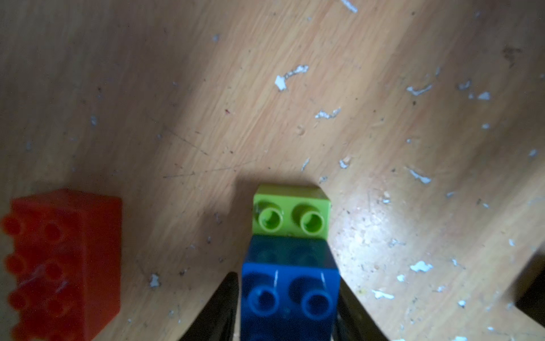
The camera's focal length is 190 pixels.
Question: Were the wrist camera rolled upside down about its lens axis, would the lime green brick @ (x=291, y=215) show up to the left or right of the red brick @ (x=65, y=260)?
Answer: left

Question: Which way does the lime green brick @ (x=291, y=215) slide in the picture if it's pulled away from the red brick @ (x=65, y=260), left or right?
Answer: right

